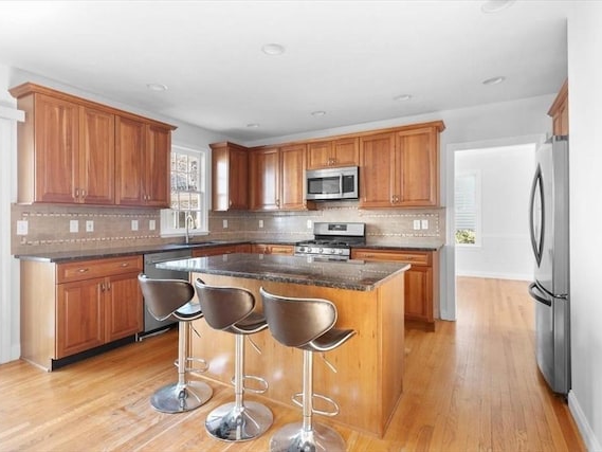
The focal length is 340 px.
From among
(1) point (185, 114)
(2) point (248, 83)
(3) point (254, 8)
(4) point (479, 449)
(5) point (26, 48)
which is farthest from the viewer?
(1) point (185, 114)

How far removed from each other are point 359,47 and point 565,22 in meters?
1.38

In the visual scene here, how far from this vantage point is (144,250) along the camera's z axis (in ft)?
11.4

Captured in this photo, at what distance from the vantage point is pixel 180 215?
470 centimetres

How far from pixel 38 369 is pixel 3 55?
2595mm

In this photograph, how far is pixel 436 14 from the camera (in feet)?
7.44

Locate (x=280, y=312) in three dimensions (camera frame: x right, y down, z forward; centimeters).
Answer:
(-10, 41, 162)

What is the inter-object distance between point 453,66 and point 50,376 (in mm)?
4231

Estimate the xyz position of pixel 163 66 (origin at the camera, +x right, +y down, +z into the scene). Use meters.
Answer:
(-1.20, -1.40, 2.94)

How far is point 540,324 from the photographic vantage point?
105 inches

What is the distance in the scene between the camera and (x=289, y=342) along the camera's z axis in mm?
1649

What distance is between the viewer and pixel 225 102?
12.7 ft

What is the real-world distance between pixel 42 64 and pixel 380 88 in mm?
3115

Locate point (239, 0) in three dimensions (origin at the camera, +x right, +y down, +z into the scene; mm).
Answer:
(-380, -1393, 2092)

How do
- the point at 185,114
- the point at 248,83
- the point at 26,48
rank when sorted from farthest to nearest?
the point at 185,114, the point at 248,83, the point at 26,48

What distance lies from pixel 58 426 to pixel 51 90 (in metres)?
2.61

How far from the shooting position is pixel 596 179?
179 centimetres

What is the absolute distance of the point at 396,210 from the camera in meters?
4.60

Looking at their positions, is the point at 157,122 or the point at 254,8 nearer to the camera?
the point at 254,8

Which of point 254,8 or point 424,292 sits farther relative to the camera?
point 424,292

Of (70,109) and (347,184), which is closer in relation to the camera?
(70,109)

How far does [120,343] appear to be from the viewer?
3217mm

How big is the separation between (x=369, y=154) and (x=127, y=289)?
10.6ft
